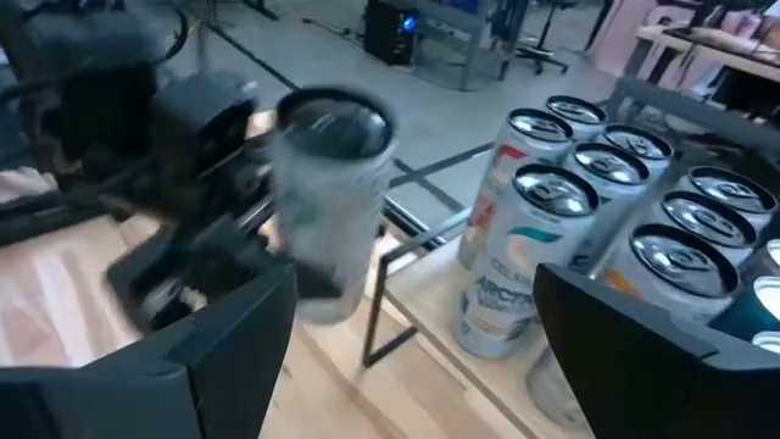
(1) Which thirds line would the silver can at (667, 268) have to cross the centre of the frame to reach: right or left?
Solution: Left.
(2) In the camera view, is neither 'the gripper is right of the white can at (686, 211)' nor 'the white can at (686, 211) is left of the gripper' false?
Solution: No.
